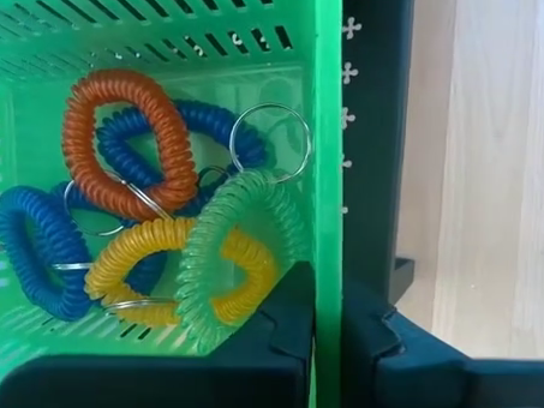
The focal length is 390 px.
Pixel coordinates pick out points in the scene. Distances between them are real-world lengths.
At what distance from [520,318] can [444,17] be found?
20.2 cm

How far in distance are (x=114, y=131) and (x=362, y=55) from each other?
11.7 cm

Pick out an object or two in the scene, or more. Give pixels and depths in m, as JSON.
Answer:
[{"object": "green basket", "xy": [127, 40], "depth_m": 0.169}]

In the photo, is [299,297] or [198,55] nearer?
[299,297]

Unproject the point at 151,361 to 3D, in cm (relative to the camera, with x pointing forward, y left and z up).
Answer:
(3.5, 1.1, -1.4)

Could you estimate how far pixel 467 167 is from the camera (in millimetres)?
252

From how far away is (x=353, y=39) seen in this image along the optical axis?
130 mm

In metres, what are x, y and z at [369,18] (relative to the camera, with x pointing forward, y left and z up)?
(0.128, -0.032, 0.061)

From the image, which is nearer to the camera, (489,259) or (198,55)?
(198,55)

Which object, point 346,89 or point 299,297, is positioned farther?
point 346,89

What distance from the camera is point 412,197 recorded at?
0.27 meters

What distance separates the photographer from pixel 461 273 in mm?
251

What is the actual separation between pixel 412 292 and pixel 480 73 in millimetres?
151

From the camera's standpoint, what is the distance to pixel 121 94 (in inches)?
6.71

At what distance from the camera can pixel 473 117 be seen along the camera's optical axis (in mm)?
252

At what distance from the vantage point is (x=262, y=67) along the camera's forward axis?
0.18 m

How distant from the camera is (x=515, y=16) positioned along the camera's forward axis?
0.24 meters

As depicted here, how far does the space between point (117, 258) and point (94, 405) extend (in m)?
0.13
